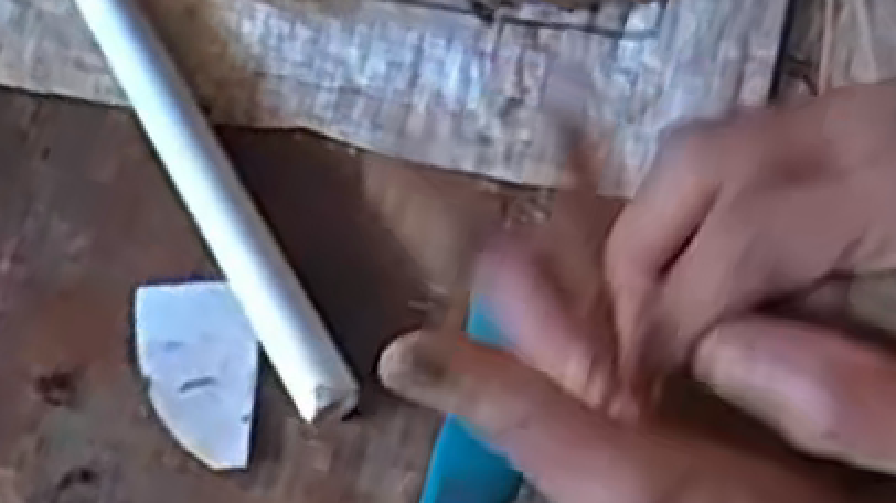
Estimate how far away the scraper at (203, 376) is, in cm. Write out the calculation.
Opposite edges: (210, 281), (210, 470)
Real size ≈ 8.1 cm
Size in the image = 470 − 281 = 189 px
Focal length ≈ 1490 px
Distance = focal length × real size ÷ size in the image = 1490 × 8.1 ÷ 189 = 63.9 cm
